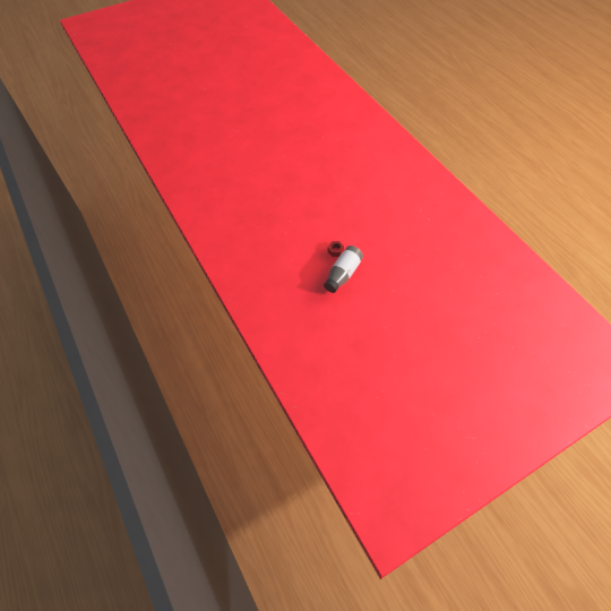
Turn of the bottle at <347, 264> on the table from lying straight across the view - 59°
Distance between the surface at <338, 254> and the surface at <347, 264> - 6 cm
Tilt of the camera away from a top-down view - 33°
